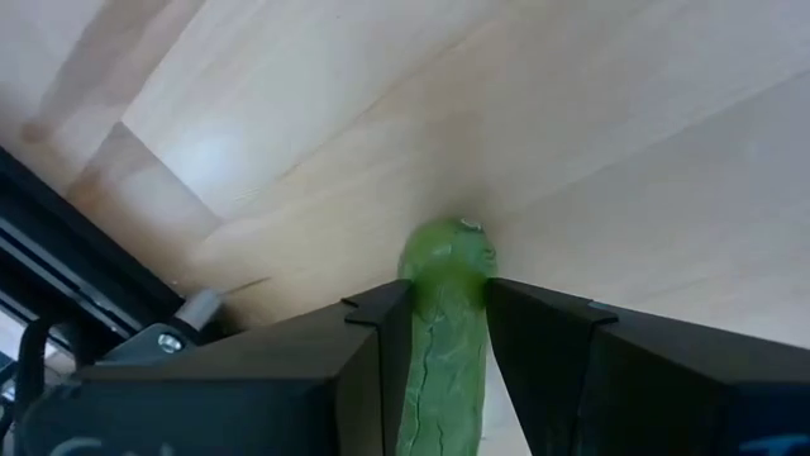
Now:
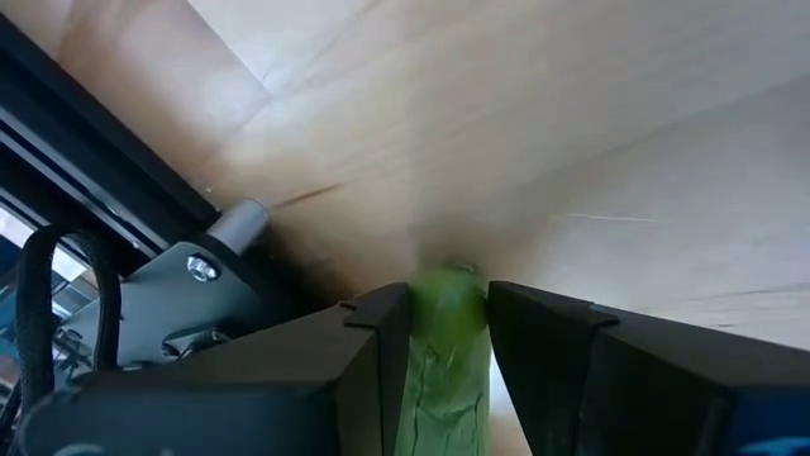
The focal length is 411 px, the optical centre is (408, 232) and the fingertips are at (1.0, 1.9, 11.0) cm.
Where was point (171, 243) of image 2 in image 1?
[145, 326]
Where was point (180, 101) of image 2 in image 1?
[157, 224]
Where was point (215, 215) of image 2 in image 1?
[180, 302]
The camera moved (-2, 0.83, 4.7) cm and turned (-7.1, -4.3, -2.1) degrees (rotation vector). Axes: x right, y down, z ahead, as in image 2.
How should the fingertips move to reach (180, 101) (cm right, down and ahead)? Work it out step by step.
Match in image 1: (157, 224)
Lens distortion: small
With the camera's turn undone = (157, 224) rotated by (7.1, 4.3, 2.1) degrees = (196, 166)
Shift in y = 166 - 101 = 65 px
Pixels from centre = 166 - 232 = -66 px
Depth = (focal length * move down - pixels from centre * move ahead) / shift = (411 * 0.83 - (-66) * 4.7) / 65 = (341.13 - (-310.2)) / 65 = 651.33 / 65 = 10.0 cm
Right of the camera = (x - centre x) * depth / focal length = (180 - 408) * 10.0 / 411 = -5.5 cm
Down from the camera = (y - centre y) * depth / focal length = (101 - 232) * 10.0 / 411 = -3.2 cm
From the fingertips = (right, down, depth) - fingertips = (-5.5, -3.2, 10.0) - (1.0, 1.9, 11.0) = (-6.5, -5.1, -1.0) cm
Between the fingers? no
